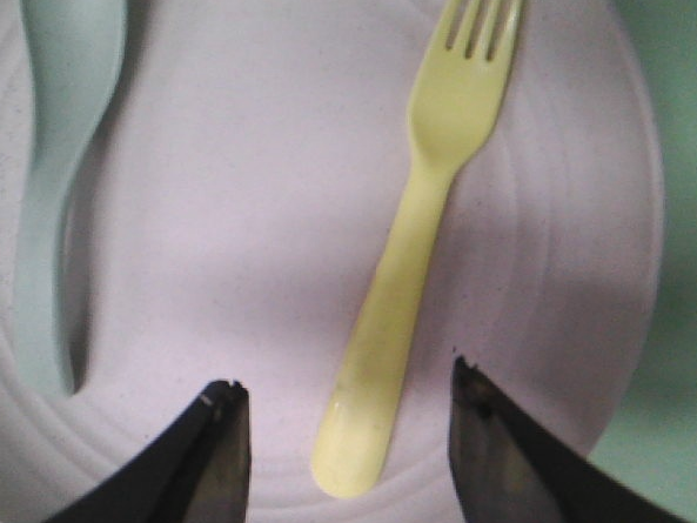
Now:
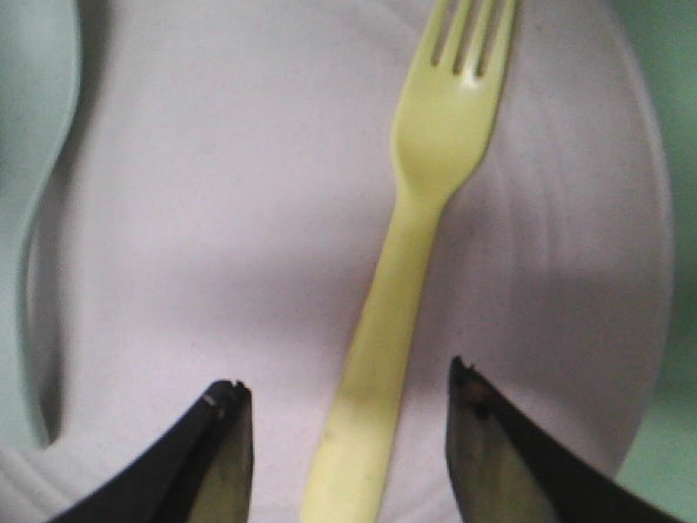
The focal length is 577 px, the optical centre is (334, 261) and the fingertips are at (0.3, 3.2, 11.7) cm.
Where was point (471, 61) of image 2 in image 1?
[482, 46]
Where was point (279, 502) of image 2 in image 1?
[290, 452]
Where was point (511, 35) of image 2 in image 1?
[520, 23]
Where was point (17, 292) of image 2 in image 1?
[55, 244]
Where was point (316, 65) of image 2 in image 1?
[340, 47]
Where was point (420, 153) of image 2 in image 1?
[433, 126]
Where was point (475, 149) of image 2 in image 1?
[484, 126]
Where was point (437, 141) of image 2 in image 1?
[449, 117]
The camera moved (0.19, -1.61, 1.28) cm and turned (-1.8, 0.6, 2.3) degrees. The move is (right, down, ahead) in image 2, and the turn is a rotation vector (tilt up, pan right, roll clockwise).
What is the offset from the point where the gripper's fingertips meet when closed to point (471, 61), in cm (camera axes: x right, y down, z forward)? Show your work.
In image 1: (482, 46)
Lens distortion: small
With the camera's turn undone = (482, 46) rotated by (1.8, -0.6, -2.3) degrees = (468, 20)
Disparity in y = 20 - 61 = -41 px
Pixels from centre = 20 - 261 = -241 px
Depth = (focal length * move down - pixels from centre * move ahead) / disparity = (577 * (-1.61) - (-241) * 1.28) / (-41) = (-928.97 - (-308.48)) / (-41) = -620.49 / (-41) = 15.1 cm
Right of the camera = (x - centre x) * depth / focal length = (471 - 334) * 15.1 / 577 = 3.6 cm
Down from the camera = (y - centre y) * depth / focal length = (61 - 261) * 15.1 / 577 = -5.2 cm
Offset = (right, down, depth) - fingertips = (3.6, -5.2, 15.1) - (0.3, 3.2, 11.7) = (3.3, -8.4, 3.4) cm
Between the fingers? no
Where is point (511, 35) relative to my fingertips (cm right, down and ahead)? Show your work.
In image 1: (520, 23)
Lens distortion: small
With the camera's turn undone = (520, 23) rotated by (1.8, -0.6, -2.3) degrees = (506, -5)
Disparity in y = -5 - 35 = -40 px
Pixels from centre = -5 - 261 = -266 px
Depth = (focal length * move down - pixels from centre * move ahead) / disparity = (577 * (-1.61) - (-266) * 1.28) / (-40) = (-928.97 - (-340.48)) / (-40) = -588.49 / (-40) = 14.7 cm
Right of the camera = (x - centre x) * depth / focal length = (511 - 334) * 14.7 / 577 = 4.5 cm
Down from the camera = (y - centre y) * depth / focal length = (35 - 261) * 14.7 / 577 = -5.8 cm
Offset = (right, down, depth) - fingertips = (4.5, -5.8, 14.7) - (0.3, 3.2, 11.7) = (4.2, -9.0, 3.0) cm
Between the fingers? no
